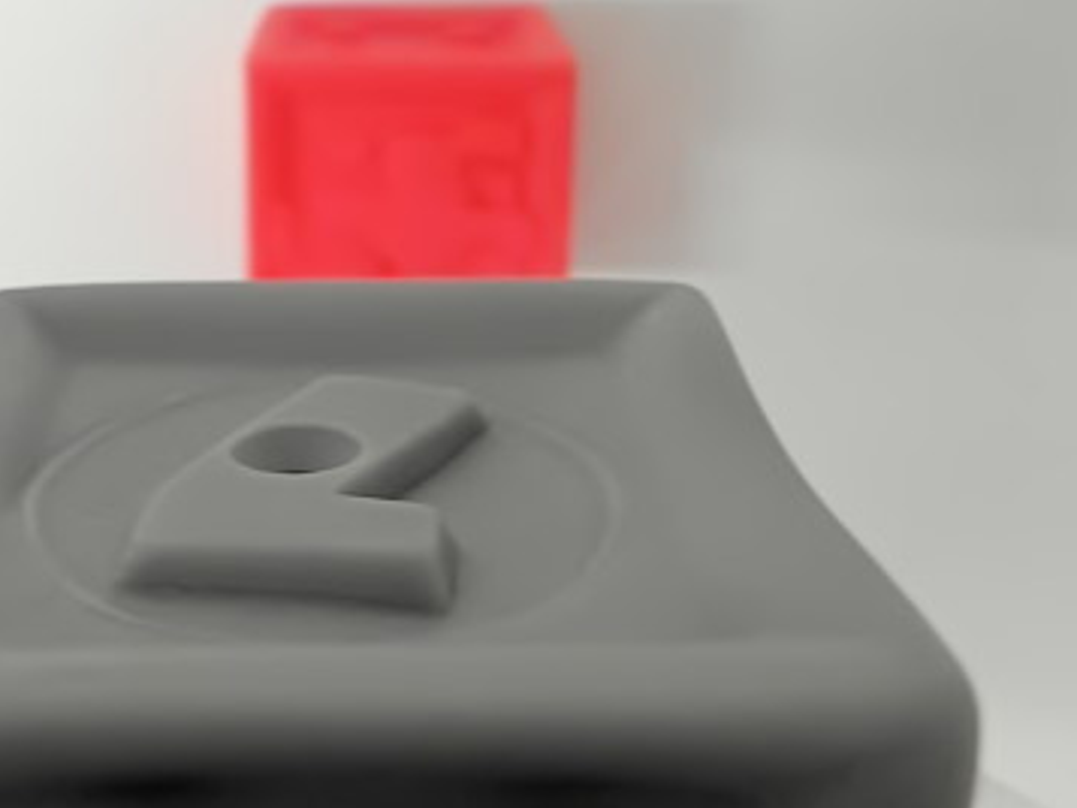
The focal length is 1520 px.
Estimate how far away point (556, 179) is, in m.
0.250
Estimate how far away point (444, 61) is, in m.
0.248
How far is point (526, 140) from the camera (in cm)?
24.8
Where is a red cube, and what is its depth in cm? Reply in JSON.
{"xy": [408, 125], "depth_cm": 24.9}
